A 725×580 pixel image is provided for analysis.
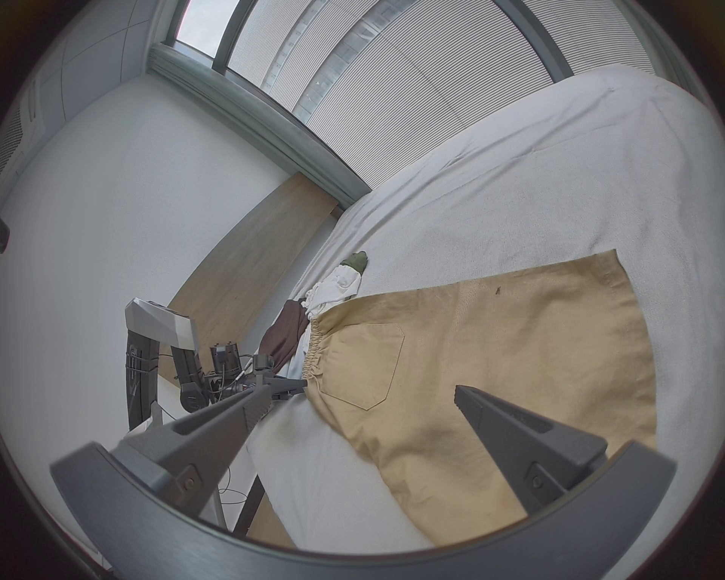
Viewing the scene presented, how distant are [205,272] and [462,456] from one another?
113.0 cm

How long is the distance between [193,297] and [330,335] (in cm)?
84.3

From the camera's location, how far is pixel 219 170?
955mm

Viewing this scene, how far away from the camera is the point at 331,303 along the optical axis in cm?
47.3

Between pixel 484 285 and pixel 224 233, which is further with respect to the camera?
pixel 224 233

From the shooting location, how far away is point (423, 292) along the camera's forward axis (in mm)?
264

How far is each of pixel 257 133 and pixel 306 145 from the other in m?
0.41

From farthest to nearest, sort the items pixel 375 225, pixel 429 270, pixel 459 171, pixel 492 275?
pixel 375 225 > pixel 459 171 > pixel 429 270 > pixel 492 275

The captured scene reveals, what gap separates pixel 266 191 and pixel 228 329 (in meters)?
0.90

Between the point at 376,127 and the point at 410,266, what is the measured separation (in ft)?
3.60

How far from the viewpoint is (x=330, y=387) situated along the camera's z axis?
0.28m

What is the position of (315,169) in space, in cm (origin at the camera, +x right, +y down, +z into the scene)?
(-31.4, -83.4, 119.8)

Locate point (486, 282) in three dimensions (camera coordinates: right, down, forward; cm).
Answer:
(14.7, -1.0, 20.5)

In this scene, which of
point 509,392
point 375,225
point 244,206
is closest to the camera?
point 509,392

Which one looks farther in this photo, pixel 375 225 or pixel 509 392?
pixel 375 225

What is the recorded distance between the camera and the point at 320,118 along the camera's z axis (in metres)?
1.00

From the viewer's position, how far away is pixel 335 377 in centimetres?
28.5

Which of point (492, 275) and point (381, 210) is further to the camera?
point (381, 210)

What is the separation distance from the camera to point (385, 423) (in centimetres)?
17.8

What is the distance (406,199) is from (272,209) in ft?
2.89

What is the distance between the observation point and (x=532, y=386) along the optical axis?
12.5cm

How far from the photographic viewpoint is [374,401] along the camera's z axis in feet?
0.71

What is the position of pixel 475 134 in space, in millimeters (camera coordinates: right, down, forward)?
(439, -603, 559)
